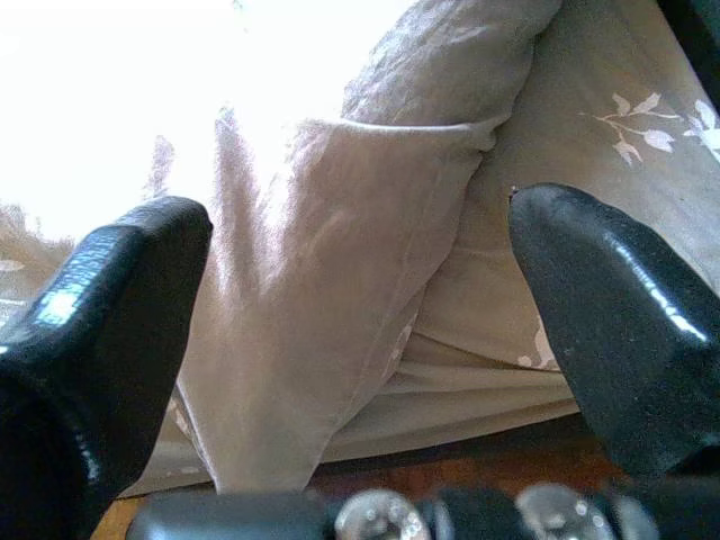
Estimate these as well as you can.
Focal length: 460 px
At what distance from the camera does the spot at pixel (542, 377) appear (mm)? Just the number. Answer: 278
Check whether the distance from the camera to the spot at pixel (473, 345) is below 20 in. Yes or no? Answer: Yes.
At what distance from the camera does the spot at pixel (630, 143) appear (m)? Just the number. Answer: 0.298
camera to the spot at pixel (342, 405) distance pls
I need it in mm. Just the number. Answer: 269
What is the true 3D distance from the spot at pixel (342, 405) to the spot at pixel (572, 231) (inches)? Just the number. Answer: 8.6
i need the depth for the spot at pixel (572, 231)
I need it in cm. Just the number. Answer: 7.5
